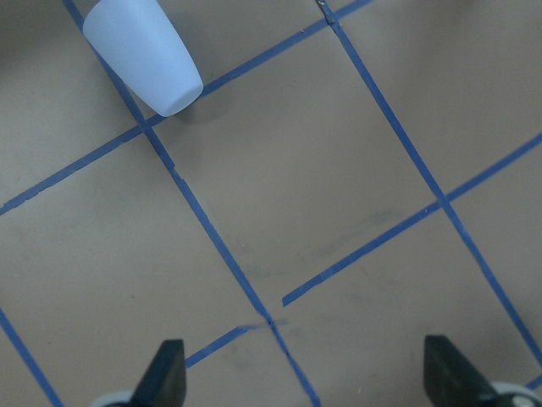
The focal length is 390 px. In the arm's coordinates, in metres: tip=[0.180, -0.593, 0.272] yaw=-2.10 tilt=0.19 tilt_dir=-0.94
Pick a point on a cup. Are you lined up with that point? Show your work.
Cup: pixel (132, 33)
Spot straight below the gripper: (268, 275)
Error right in the image ≈ -0.122 m
Error up in the image ≈ 0.230 m
Image right, in the arm's axes = (cos(yaw), sin(yaw)) = (cos(-2.10), sin(-2.10)) = (-0.505, -0.863)
Image up, in the arm's axes = (-sin(yaw), cos(yaw)) = (0.863, -0.505)
Move = error right * image right + error up * image up = -0.122 * (-0.505, -0.863) + 0.230 * (0.863, -0.505) = (0.260, -0.011) m
Target = tip + move = (0.180, -0.593) + (0.260, -0.011) = (0.440, -0.604) m
Length of the move = sqrt(0.260^2 + (-0.011)^2) = 0.260 m
Lined up (within 0.02 m)? 0.260 >= 0.02, so no
